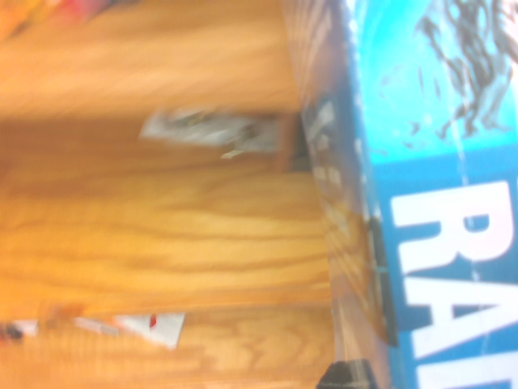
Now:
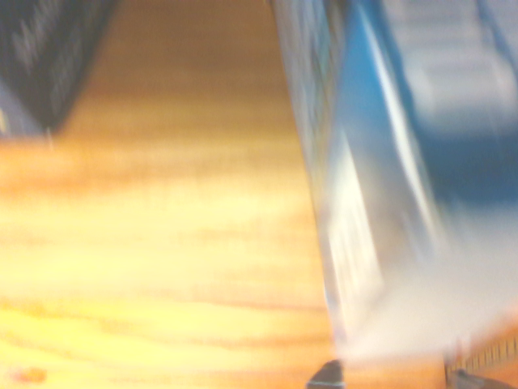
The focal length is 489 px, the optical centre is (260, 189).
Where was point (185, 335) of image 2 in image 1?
[213, 258]
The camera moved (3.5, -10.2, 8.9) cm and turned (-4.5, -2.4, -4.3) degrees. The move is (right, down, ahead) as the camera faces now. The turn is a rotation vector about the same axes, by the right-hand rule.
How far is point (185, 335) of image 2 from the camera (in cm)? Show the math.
Same point in image 1: (213, 258)
Lens distortion: small
With the camera's turn undone = (213, 258) rotated by (4.5, 2.4, 4.3) degrees = (230, 216)
Parallax in y = 216 − 335 = -119 px
Pixels from centre = 216 − 189 = 27 px
Depth = (focal length × move down − pixels from centre × move ahead) ÷ parallax = (489 × (-10.2) − 27 × 8.9) ÷ (-119) = (-4987.8 − 240.3) ÷ (-119) = -5228.1 ÷ (-119) = 43.9 cm
